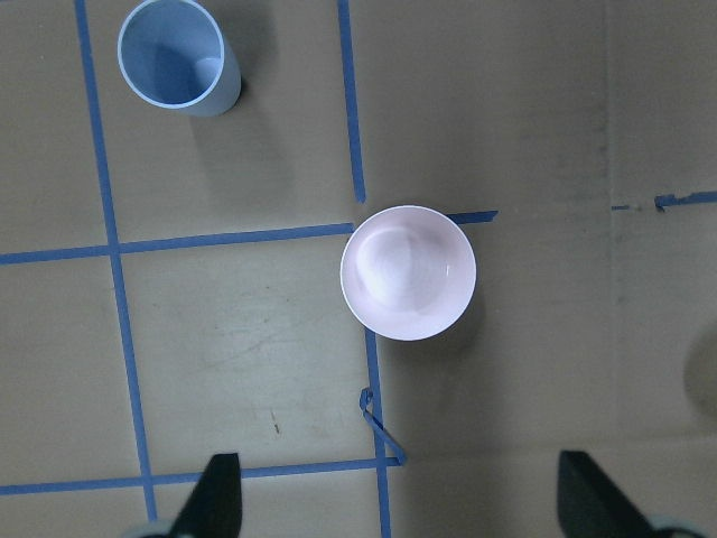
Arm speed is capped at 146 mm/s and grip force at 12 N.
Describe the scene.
A pale pink bowl sits near the middle of a brownish-grey surface marked with a grid of blue tape, some of it broken or peeling. A light blue cup stands at the upper left. Two dark, blurry gripper fingers show at the bottom edge.
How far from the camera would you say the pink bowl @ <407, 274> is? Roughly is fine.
498 millimetres
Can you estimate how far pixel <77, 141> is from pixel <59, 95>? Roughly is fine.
44 millimetres
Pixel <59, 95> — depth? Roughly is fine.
481 millimetres
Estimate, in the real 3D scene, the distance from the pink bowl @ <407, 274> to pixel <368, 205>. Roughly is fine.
75 millimetres
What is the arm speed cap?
146 mm/s
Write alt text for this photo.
A pale pink bowl and a blue cup on a surface marked with blue tape, seen from above by a robot gripper.
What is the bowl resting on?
A taped, brownish-grey surface
